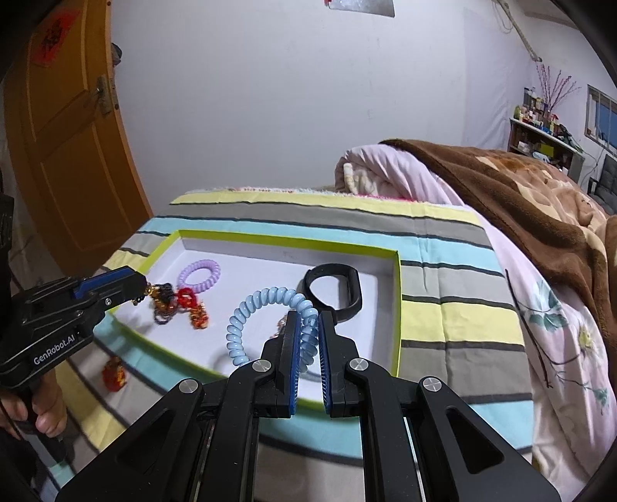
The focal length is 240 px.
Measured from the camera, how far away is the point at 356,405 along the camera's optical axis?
65 mm

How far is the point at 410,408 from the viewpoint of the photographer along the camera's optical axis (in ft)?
0.206

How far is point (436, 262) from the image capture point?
24.4cm

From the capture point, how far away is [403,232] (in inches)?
11.44

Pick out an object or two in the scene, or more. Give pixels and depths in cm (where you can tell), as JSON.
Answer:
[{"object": "green-rimmed white tray", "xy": [397, 309], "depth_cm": 17.7}, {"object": "orange door", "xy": [65, 155]}, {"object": "red-and-gold trinket", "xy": [113, 375]}, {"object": "light blue coil hair tie", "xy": [266, 305]}, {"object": "black band", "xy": [336, 290]}, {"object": "purple coil tie", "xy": [201, 274]}]

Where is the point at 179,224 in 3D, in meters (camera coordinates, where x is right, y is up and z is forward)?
(-0.216, 0.059, 0.361)

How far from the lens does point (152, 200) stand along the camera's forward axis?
3.873ft

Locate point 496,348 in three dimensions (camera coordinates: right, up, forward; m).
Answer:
(0.170, -0.080, 0.151)

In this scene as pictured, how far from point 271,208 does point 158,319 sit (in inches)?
9.17

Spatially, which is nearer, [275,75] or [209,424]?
[209,424]

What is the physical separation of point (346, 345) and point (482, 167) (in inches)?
25.42

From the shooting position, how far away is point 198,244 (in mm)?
290

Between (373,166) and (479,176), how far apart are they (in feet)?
0.906

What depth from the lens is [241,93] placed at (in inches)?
36.63

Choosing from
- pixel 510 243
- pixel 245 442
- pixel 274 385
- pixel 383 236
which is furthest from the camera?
pixel 510 243

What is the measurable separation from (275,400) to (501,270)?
301 millimetres

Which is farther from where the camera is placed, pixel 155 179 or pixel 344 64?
pixel 155 179

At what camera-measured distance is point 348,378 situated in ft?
0.244
